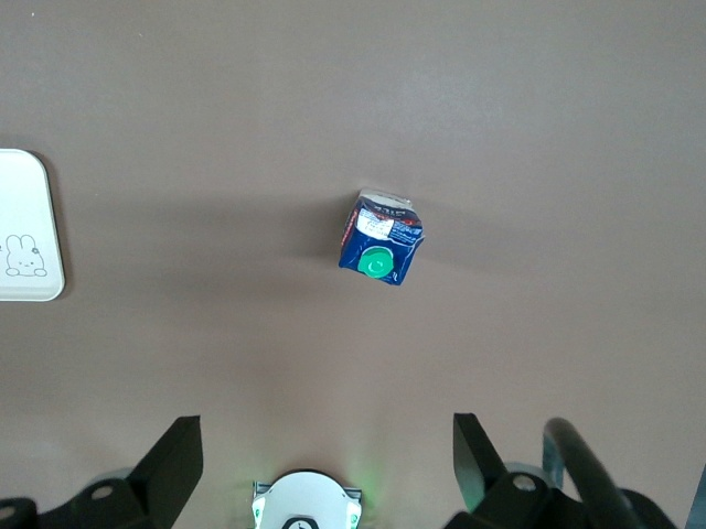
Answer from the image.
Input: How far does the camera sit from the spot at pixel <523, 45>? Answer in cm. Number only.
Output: 54.9
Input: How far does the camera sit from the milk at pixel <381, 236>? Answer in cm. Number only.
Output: 41.1
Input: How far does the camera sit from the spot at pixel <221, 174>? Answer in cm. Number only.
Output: 59.6
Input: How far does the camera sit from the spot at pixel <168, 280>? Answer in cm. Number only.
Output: 63.8
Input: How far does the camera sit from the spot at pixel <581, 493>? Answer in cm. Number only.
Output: 10.3
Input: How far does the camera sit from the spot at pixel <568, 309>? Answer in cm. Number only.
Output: 64.6
